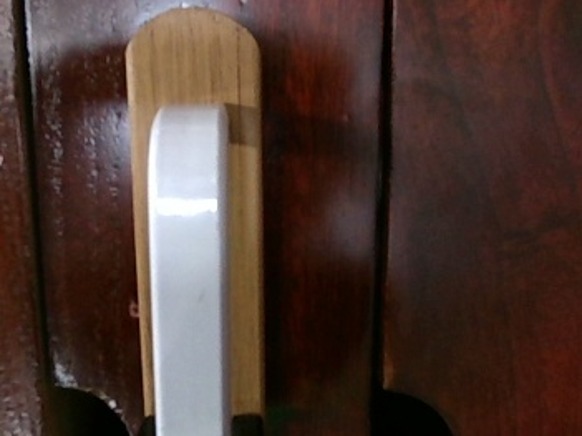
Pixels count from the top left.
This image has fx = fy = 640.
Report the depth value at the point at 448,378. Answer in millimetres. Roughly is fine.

157 mm.

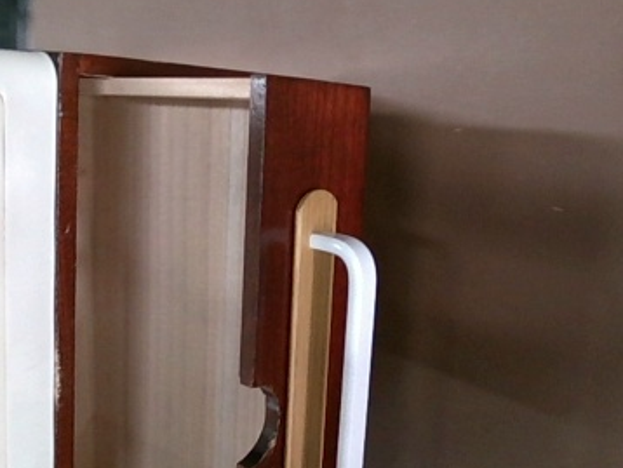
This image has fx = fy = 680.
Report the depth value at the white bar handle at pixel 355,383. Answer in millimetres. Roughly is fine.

314 mm.

